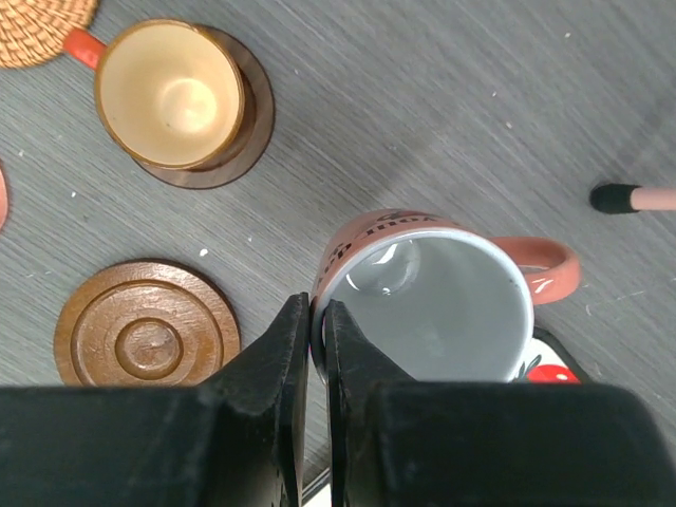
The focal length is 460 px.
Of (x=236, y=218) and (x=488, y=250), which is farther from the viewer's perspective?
(x=236, y=218)

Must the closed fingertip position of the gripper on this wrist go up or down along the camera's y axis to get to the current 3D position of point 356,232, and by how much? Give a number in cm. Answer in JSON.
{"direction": "up", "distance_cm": 2.4}

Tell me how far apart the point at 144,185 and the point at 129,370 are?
0.372ft

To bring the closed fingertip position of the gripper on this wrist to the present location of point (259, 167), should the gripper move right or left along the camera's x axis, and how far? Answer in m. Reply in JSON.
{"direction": "left", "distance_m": 0.040}

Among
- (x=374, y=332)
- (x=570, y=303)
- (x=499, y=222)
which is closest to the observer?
(x=374, y=332)

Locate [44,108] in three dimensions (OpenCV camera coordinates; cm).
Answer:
(-16.3, -8.1, 24.7)

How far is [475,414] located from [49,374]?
316 mm

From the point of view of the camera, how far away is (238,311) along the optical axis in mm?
287

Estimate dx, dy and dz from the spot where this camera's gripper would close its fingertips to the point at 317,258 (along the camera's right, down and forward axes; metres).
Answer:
(-0.006, -0.014, 0.139)

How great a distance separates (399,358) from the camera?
0.17 metres

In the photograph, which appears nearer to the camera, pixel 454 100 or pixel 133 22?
pixel 133 22

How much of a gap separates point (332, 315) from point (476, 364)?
0.206 feet

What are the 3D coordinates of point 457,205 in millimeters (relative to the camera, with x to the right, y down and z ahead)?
(77, -31, 296)

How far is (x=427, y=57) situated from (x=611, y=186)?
0.475ft

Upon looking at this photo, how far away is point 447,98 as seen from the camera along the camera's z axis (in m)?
0.28

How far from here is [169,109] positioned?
20.1cm

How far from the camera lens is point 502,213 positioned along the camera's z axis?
0.30m

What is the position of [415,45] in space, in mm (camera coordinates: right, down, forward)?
(46, -123, 272)

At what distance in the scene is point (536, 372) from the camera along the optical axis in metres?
0.32

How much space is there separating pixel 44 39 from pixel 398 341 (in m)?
0.24

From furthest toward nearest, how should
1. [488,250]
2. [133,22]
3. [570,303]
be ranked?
[570,303] > [133,22] > [488,250]

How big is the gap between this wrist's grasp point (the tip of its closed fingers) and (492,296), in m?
0.06

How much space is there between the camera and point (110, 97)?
7.72 inches

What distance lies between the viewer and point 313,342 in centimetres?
12.5

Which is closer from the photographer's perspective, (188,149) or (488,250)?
(488,250)

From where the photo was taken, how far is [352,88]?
271mm

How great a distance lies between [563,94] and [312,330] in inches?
10.05
